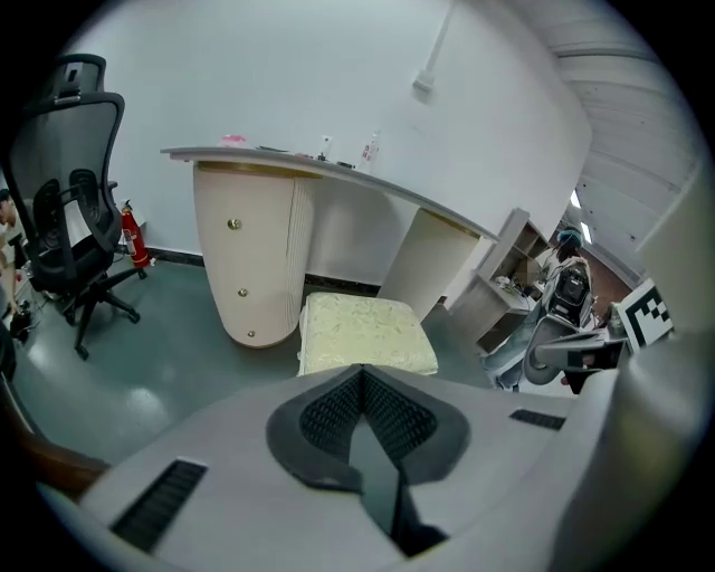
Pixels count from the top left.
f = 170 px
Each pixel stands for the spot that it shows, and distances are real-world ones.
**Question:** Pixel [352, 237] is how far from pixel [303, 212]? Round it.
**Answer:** Best guess: 54 cm.

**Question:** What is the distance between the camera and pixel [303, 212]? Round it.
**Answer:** 42 cm, roughly.

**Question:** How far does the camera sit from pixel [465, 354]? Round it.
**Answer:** 106 cm, roughly.

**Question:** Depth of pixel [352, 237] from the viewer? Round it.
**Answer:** Roughly 95 cm from the viewpoint.

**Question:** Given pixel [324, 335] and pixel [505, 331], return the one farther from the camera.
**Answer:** The farther one is pixel [505, 331].

